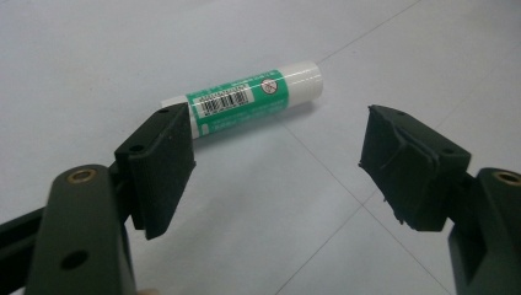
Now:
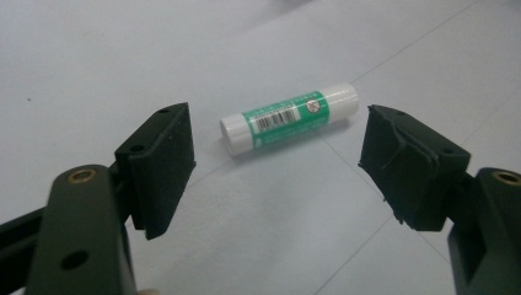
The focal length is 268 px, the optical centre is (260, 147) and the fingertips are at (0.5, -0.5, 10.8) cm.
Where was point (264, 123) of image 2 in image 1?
[211, 106]
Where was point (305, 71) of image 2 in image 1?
[266, 50]
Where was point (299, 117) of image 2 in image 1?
[252, 99]
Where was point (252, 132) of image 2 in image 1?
[196, 116]
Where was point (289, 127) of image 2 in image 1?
[241, 110]
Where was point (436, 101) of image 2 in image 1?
[409, 83]
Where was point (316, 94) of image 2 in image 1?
[274, 73]
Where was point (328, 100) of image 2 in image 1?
[288, 80]
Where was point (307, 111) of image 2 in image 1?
[262, 92]
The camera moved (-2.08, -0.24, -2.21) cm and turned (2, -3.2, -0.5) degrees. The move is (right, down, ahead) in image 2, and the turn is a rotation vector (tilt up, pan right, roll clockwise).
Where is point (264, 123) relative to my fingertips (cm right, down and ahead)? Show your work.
Match in image 1: (211, 106)
Lens distortion: small
Corrected for the turn = (211, 106) rotated by (-2, 3.2, 0.5) degrees = (227, 115)
Parallax in x = 227 - 264 = -37 px
Pixels from centre = 227 - 260 = -33 px
Depth = (focal length * move right - pixels from centre * move ahead) / parallax = (268 * (-2.08) - (-33) * (-2.21)) / (-37) = (-557.44 - 72.93) / (-37) = -630.37 / (-37) = 17.0 cm
Right of the camera = (x - centre x) * depth / focal length = (264 - 260) * 17.0 / 268 = 0.3 cm
Down from the camera = (y - centre y) * depth / focal length = (123 - 147) * 17.0 / 268 = -1.5 cm
Offset = (right, down, depth) - fingertips = (0.3, -1.5, 17.0) - (0.5, -0.5, 10.8) = (-0.2, -1.0, 6.2) cm
Between the fingers? no
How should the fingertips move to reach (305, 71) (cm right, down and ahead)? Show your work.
Match in image 1: (266, 50)
Lens distortion: small
Corrected for the turn = (266, 50) rotated by (-2, 3.2, 0.5) degrees = (282, 60)
Parallax in x = 282 - 305 = -23 px
Pixels from centre = 282 - 260 = 22 px
Depth = (focal length * move right - pixels from centre * move ahead) / parallax = (268 * (-2.08) - 22 * (-2.21)) / (-23) = (-557.44 - (-48.62)) / (-23) = -508.82 / (-23) = 22.1 cm
Right of the camera = (x - centre x) * depth / focal length = (305 - 260) * 22.1 / 268 = 3.7 cm
Down from the camera = (y - centre y) * depth / focal length = (71 - 147) * 22.1 / 268 = -6.3 cm
Offset = (right, down, depth) - fingertips = (3.7, -6.3, 22.1) - (0.5, -0.5, 10.8) = (3.2, -5.8, 11.3) cm
Between the fingers? no
